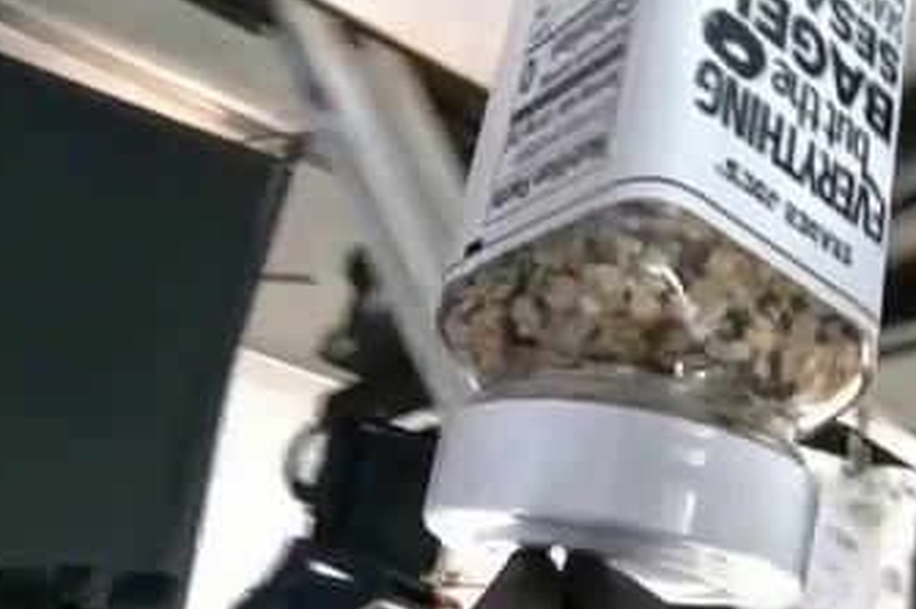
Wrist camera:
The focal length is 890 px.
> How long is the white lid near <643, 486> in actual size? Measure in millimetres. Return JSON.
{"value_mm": 42}
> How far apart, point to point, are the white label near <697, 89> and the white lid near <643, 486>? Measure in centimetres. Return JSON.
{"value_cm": 4.4}
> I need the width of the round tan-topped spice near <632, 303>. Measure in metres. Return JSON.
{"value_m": 0.021}
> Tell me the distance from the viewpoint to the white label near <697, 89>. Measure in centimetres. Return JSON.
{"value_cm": 9.8}
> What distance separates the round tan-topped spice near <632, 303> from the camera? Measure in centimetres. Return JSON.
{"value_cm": 9.7}
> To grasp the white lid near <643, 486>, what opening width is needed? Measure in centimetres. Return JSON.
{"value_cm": 1.6}
